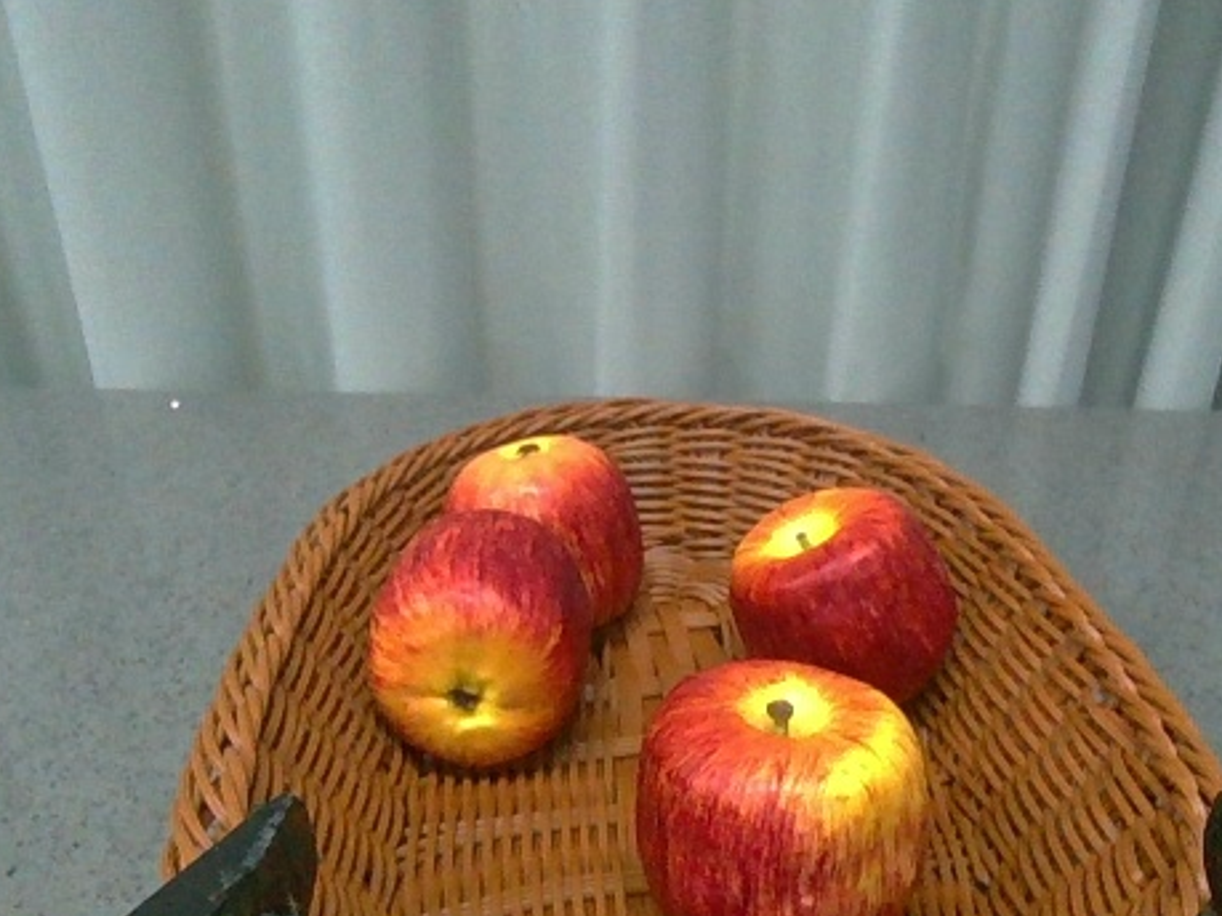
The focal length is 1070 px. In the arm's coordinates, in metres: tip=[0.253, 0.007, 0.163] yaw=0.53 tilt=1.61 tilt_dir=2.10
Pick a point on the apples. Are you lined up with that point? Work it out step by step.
Apples: pixel (781, 816)
Going straight down, the gripper lands: below the picture
Offset right in the picture ~ 0.023 m
Offset up in the picture ~ 0.098 m
Picture right, in the arm's axes = (cos(yaw), sin(yaw)) = (cos(0.53), sin(0.53)) = (0.863, 0.506)
Picture up, in the arm's axes = (-sin(yaw), cos(yaw)) = (-0.506, 0.863)
Move = offset right * picture right + offset up * picture up = 0.023 * (0.863, 0.506) + 0.098 * (-0.506, 0.863) = (-0.030, 0.096) m
Target = tip + move = (0.253, 0.007) + (-0.030, 0.096) = (0.223, 0.103) m
Length of the move = sqrt((-0.030)**2 + 0.096**2) = 0.101 m
Lined up (within 0.02 m)? 0.101 >= 0.02, so no
